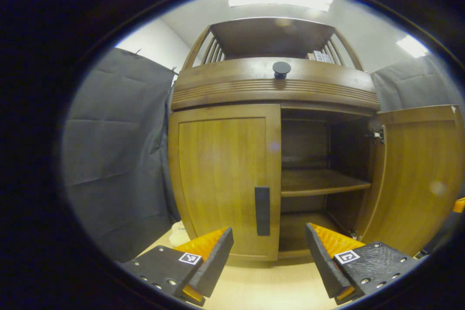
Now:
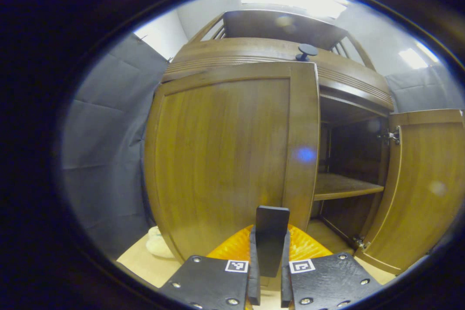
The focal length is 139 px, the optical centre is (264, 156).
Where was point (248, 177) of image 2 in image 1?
[252, 169]
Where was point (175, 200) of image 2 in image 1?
[214, 184]
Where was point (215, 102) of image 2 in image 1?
[231, 131]
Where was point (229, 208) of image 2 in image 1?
[243, 185]
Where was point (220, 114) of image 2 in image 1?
[235, 138]
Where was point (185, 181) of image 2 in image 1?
[219, 173]
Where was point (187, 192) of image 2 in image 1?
[221, 179]
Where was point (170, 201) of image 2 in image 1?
[210, 185]
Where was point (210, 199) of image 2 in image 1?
[234, 182]
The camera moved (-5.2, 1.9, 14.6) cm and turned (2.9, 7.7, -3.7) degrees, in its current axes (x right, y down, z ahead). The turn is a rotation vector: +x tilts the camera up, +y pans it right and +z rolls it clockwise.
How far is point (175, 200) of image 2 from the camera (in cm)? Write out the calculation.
Same point in image 1: (214, 184)
Lens distortion: too large to triangulate
Depth: about 14.6 cm
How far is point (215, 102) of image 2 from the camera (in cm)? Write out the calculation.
Same point in image 1: (231, 131)
Lens distortion: too large to triangulate
Depth: about 14.5 cm
